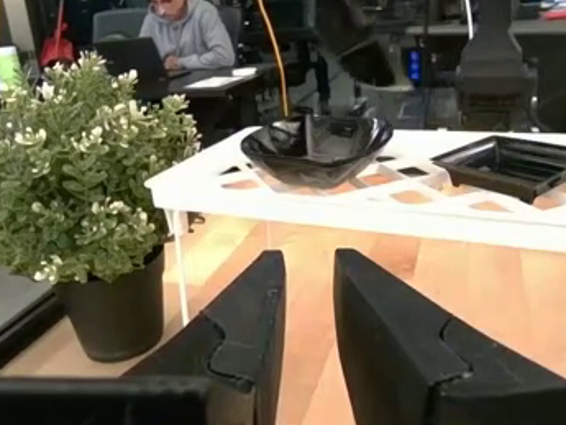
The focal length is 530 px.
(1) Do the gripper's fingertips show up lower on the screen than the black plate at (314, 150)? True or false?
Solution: True.
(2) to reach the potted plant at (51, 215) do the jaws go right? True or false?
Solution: False
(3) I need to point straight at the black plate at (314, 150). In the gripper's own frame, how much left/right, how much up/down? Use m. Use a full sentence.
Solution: In the gripper's own frame, pointing the fingers straight at the black plate at (314, 150) calls for a shift of 0.018 m right and 0.030 m down.
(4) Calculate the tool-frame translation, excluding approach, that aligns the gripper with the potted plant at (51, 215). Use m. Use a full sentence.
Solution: The in-plane displacement from the gripper axis to the potted plant at (51, 215) amounts to 0.134 m left and 0.069 m down.
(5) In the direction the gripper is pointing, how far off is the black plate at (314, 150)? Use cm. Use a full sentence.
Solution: The approach depth from the fingertips to the black plate at (314, 150) is about 19.4 cm.
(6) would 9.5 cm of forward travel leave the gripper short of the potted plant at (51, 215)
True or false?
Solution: True
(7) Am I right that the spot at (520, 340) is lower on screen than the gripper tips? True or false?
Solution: True.
